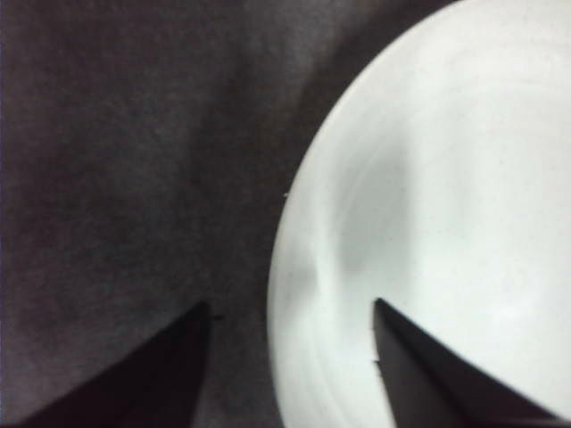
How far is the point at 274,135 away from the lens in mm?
136

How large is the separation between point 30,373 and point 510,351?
0.170m

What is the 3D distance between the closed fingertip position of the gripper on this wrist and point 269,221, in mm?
32

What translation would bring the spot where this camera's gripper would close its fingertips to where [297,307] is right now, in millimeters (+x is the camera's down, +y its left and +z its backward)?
(-1, -1, 0)

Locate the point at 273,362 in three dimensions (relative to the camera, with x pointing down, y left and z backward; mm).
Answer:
(42, 5, -116)

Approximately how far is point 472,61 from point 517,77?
0.022 m

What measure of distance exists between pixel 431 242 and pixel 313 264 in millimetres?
51

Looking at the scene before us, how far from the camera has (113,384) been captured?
0.256 feet

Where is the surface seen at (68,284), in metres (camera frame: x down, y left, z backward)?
(0.022, 0.069, -0.125)

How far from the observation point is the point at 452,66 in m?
0.132

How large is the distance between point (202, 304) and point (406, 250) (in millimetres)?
76

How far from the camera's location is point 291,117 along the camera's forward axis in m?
0.137

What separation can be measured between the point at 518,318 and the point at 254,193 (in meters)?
0.114

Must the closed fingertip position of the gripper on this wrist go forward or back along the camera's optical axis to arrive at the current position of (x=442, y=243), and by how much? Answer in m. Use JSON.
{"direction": "forward", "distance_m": 0.029}

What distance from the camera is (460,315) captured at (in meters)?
0.154

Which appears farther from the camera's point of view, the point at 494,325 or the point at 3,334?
the point at 494,325

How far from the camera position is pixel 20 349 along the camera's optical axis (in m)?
0.124

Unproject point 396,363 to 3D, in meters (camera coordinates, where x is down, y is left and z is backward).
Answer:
(0.036, -0.025, -0.098)

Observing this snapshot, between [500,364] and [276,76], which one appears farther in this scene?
[500,364]

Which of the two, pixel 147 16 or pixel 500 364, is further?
pixel 500 364

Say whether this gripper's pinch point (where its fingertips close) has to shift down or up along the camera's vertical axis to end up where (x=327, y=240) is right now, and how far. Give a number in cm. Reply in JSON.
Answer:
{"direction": "up", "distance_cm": 2.1}

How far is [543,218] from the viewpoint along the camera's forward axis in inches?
6.24

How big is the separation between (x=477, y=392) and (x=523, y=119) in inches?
4.55

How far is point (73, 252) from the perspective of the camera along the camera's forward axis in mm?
125

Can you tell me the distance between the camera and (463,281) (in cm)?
15.4
